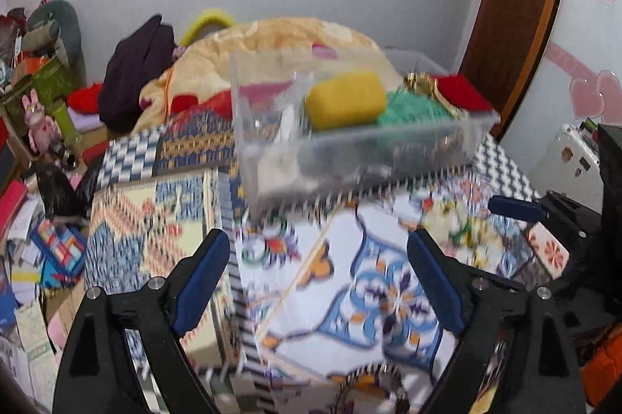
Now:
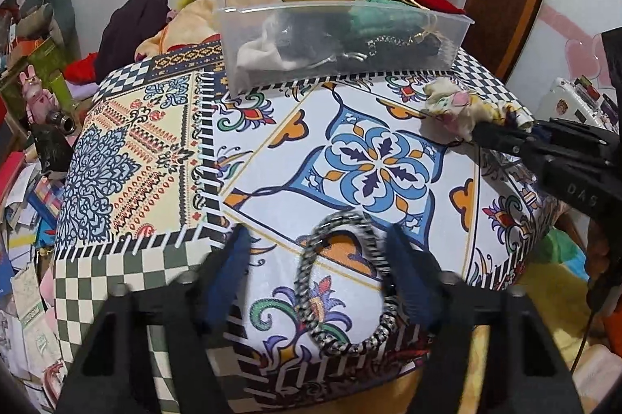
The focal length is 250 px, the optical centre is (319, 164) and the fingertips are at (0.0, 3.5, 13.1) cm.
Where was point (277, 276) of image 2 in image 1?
[312, 402]
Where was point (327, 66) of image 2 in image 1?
[350, 184]
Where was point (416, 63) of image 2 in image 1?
[438, 164]
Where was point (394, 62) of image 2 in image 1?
[417, 168]
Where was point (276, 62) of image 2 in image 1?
[299, 186]
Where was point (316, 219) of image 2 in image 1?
[343, 359]
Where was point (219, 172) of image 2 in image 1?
[252, 314]
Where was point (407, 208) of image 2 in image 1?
[419, 342]
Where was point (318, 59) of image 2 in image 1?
[341, 178]
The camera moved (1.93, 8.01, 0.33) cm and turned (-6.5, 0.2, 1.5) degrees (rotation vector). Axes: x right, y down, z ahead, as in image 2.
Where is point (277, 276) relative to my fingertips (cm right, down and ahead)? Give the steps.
In image 1: (312, 402)
Lens distortion: too large to triangulate
Estimated depth ≈ 11.3 cm
Right of the camera ≈ -2.1 cm
Down from the camera ≈ 5.5 cm
From the fingertips = (right, down, depth) - fingertips = (-2.1, 5.5, 11.3) - (0.0, 3.5, 13.1) = (-2.1, 2.0, -1.8) cm
Would closing now pinch that exact spot? maybe
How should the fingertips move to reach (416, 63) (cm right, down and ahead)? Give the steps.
In image 1: (438, 164)
Lens distortion: too large to triangulate
Estimated depth ≈ 23.7 cm
Right of the camera ≈ 10.4 cm
Down from the camera ≈ -10.9 cm
From the fingertips = (right, down, depth) - fingertips = (10.4, -10.9, 23.7) - (0.0, 3.5, 13.1) = (10.4, -14.4, 10.6) cm
Would closing now pinch that exact spot? no
